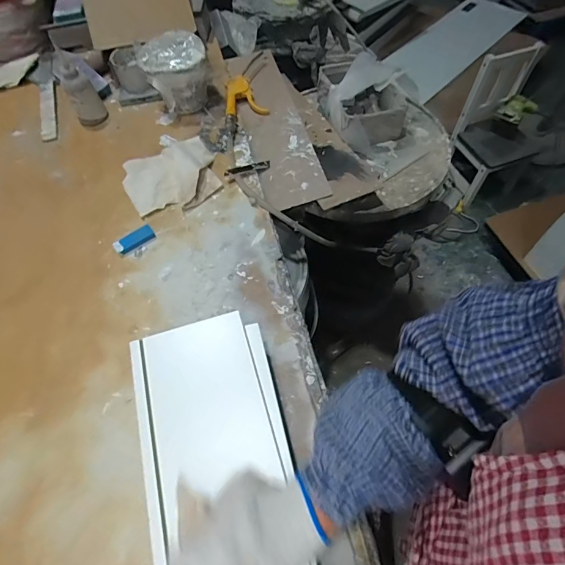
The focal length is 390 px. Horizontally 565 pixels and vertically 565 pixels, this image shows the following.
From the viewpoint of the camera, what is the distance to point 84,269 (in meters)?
0.65

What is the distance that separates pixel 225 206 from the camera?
69.6 cm

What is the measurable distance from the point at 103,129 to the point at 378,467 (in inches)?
33.44

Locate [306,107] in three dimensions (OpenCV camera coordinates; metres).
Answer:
(0.054, -0.392, 0.866)

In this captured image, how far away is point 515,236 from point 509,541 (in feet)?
4.60

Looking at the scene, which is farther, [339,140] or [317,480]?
[339,140]

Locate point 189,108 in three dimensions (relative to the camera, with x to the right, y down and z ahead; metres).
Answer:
(-0.202, -0.377, 0.836)

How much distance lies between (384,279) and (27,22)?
1135 millimetres

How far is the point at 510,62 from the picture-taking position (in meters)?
1.31

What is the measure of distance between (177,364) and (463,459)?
1.076 feet

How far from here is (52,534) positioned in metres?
0.45

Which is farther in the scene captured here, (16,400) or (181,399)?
(16,400)

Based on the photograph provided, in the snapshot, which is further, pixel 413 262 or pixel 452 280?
pixel 452 280

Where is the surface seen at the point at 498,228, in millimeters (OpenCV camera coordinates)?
(779, -196, 1393)

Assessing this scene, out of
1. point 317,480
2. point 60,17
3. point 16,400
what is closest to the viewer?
point 317,480

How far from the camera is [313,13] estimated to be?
45.65 inches

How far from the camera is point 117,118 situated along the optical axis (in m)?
0.85

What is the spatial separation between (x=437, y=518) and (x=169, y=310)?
0.44m

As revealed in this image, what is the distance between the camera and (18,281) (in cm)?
62.7

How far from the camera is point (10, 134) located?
860 millimetres

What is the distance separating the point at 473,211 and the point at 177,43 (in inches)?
56.15

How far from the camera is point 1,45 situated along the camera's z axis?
937 millimetres

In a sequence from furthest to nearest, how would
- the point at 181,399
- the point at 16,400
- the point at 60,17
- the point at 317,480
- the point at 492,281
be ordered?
1. the point at 492,281
2. the point at 60,17
3. the point at 16,400
4. the point at 181,399
5. the point at 317,480
